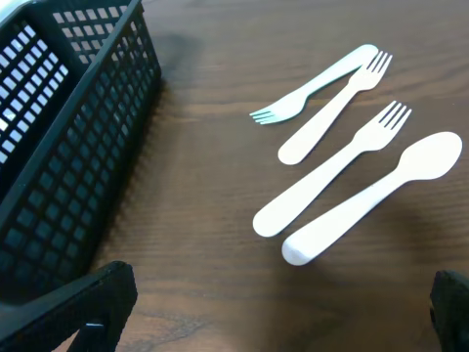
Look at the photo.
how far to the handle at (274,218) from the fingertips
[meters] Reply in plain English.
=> Around 0.136m to the handle at (274,218).
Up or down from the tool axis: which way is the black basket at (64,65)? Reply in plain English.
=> Shift up.
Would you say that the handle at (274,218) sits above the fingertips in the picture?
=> Yes.
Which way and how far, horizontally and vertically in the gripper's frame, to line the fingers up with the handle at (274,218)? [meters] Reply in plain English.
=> It's 0.005m left and 0.054m down.
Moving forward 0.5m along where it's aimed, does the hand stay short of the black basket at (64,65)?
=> no
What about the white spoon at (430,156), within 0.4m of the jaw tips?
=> yes
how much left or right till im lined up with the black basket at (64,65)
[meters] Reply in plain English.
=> Approximately 0.236m left.
